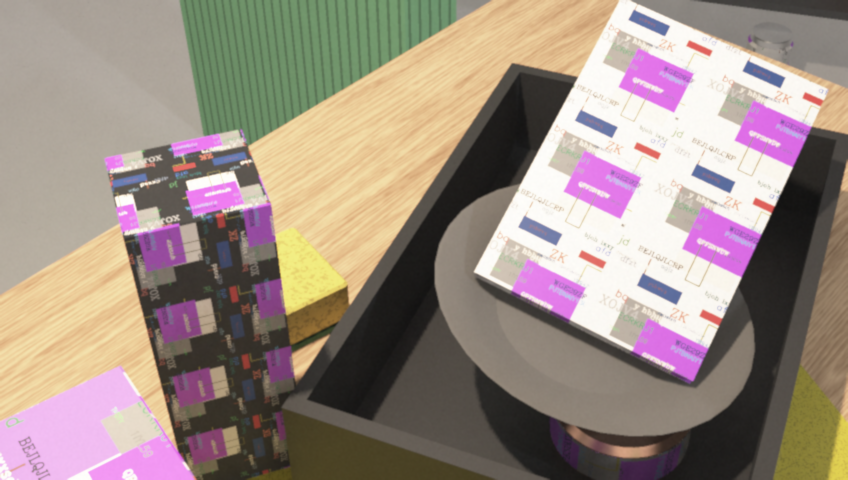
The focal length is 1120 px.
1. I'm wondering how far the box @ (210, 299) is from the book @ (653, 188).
11.3 inches
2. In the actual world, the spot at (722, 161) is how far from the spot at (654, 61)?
3.1 inches
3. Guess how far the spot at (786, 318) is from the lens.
30.3 inches
